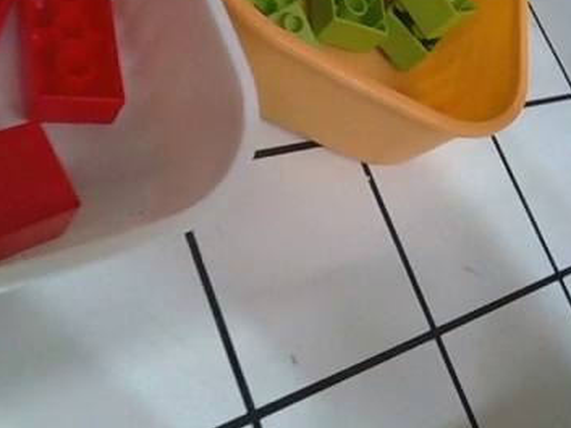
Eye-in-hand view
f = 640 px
Has the point at (170,409) got more than 0.1 meters of space between it and the camera? Write 1 for yes and 0 for no. -> 1
Quick sanity check: the point at (78,68) more than 0.35 meters out from the camera? Write 1 for yes and 0 for no. -> 0
The white tub at pixel (167,159) and the point at (513,68): which one is nearer to the camera? -> That's the white tub at pixel (167,159).
Distance between the white tub at pixel (167,159) and the orange tub at pixel (410,126) please -> approx 0.098 meters
Camera distance of the point at (203,207)? -> 0.185 meters or so.
What distance is the orange tub at pixel (410,126) from the camera at? -> 0.258 meters.
